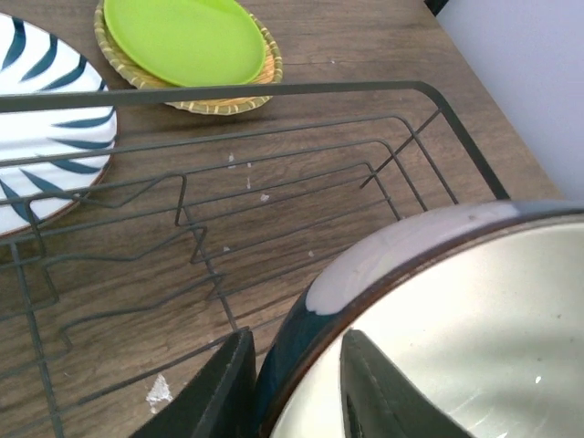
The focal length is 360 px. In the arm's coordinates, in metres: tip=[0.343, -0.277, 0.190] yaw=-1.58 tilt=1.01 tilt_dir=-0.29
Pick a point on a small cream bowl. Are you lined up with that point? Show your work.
Small cream bowl: pixel (456, 319)
Where the gripper would land if it went straight down: (297, 352)
Offset right in the image ≈ 0.057 m
Offset up in the image ≈ 0.014 m
Image right, in the arm's axes = (cos(yaw), sin(yaw)) = (cos(-1.58), sin(-1.58)) = (-0.009, -1.000)
Image up, in the arm's axes = (-sin(yaw), cos(yaw)) = (1.000, -0.009)
Move = offset right × image right + offset up × image up = 0.057 × (-0.009, -1.000) + 0.014 × (1.000, -0.009) = (0.013, -0.057) m
Goal = tip + move = (0.343, -0.277) + (0.013, -0.057) = (0.356, -0.334) m
Length of the move = √(0.013² + (-0.057)²) = 0.058 m
Lined up (within 0.02 m)? 0.058 ≥ 0.02, so no
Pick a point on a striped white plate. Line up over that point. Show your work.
Striped white plate: pixel (46, 119)
Where the gripper would land if it went straight down: (297, 352)
Offset right in the image ≈ -0.137 m
Offset up in the image ≈ 0.185 m
Image right, in the arm's axes = (cos(yaw), sin(yaw)) = (cos(-1.58), sin(-1.58)) = (-0.009, -1.000)
Image up, in the arm's axes = (-sin(yaw), cos(yaw)) = (1.000, -0.009)
Move = offset right × image right + offset up × image up = -0.137 × (-0.009, -1.000) + 0.185 × (1.000, -0.009) = (0.186, 0.135) m
Goal = tip + move = (0.343, -0.277) + (0.186, 0.135) = (0.529, -0.142) m
Length of the move = √(0.186² + 0.135²) = 0.230 m
Lined up before moving (within 0.02 m)? 0.230 ≥ 0.02, so no
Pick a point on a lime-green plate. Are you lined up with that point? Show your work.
Lime-green plate: pixel (183, 37)
Where the gripper would land if it went straight down: (297, 352)
Offset right in the image ≈ -0.056 m
Offset up in the image ≈ 0.314 m
Image right, in the arm's axes = (cos(yaw), sin(yaw)) = (cos(-1.58), sin(-1.58)) = (-0.009, -1.000)
Image up, in the arm's axes = (-sin(yaw), cos(yaw)) = (1.000, -0.009)
Move = offset right × image right + offset up × image up = -0.056 × (-0.009, -1.000) + 0.314 × (1.000, -0.009) = (0.315, 0.053) m
Goal = tip + move = (0.343, -0.277) + (0.315, 0.053) = (0.658, -0.224) m
Length of the move = √(0.315² + 0.053²) = 0.319 m
Lined up (within 0.02 m)? 0.319 ≥ 0.02, so no
